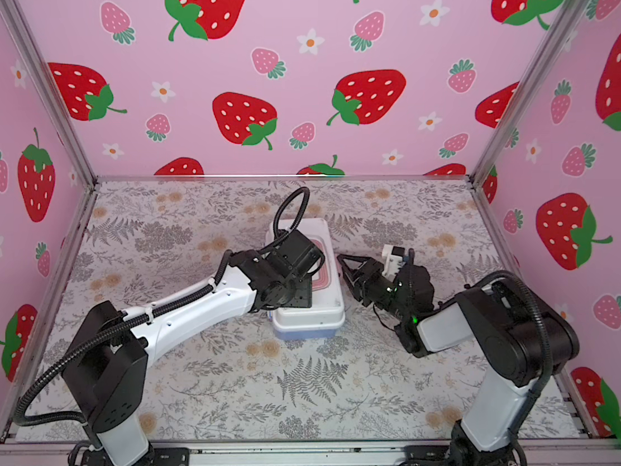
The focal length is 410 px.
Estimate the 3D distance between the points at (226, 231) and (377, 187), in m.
0.48
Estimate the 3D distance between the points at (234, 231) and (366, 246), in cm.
35.7
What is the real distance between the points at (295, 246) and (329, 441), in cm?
42.8
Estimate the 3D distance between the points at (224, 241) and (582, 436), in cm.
87.7
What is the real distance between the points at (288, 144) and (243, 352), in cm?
59.7
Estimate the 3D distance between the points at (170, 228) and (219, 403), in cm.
48.5
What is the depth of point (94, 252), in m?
1.07
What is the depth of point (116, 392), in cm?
44.4
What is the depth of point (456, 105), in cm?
109.3
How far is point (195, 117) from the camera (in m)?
1.12
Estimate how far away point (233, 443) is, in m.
0.80
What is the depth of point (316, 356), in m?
0.90
